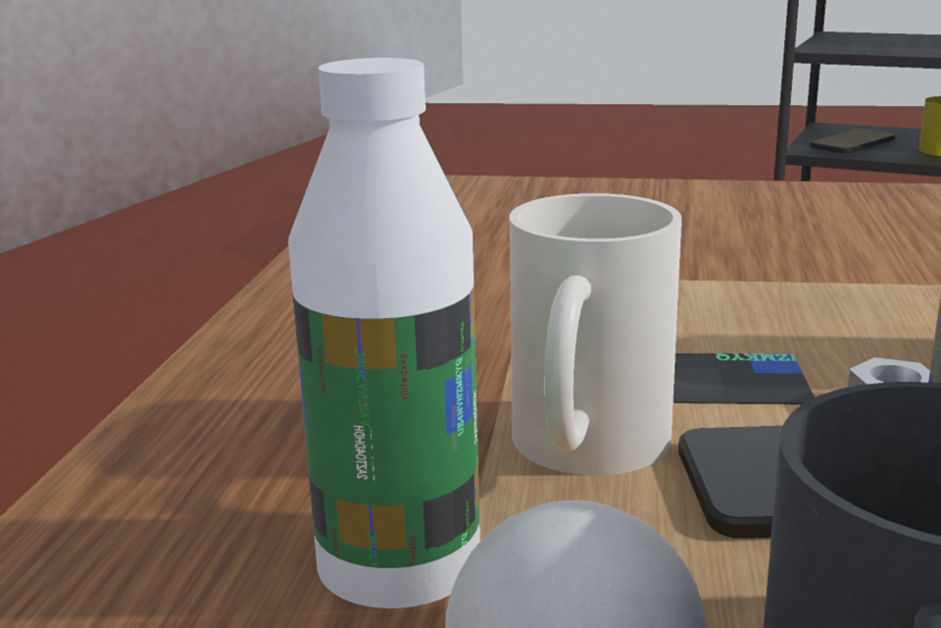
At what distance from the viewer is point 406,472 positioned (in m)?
0.330

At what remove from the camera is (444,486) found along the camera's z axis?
33.8 cm

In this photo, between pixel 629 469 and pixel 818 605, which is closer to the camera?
pixel 818 605

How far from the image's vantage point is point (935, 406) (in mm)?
276

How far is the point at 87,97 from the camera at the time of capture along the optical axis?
313.6 cm

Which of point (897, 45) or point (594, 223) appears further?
point (897, 45)

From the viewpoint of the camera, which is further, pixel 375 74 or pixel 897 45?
pixel 897 45

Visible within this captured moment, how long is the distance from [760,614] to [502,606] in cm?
11.9

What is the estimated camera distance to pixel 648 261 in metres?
0.395

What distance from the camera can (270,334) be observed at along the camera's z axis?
1.861 ft

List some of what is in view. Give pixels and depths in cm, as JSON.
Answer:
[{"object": "bottle", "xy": [385, 345], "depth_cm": 31.4}, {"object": "card", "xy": [739, 379], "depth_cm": 49.9}]

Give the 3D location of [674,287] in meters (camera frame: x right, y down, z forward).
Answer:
(0.077, -0.010, 0.413)

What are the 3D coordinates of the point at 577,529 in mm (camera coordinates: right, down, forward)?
(26, 52, 265)

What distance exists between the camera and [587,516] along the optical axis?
27.0cm

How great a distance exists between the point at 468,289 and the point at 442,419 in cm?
4.0

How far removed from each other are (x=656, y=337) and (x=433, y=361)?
120mm

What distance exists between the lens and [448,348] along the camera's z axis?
12.74 inches

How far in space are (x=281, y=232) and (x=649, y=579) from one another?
2869 mm
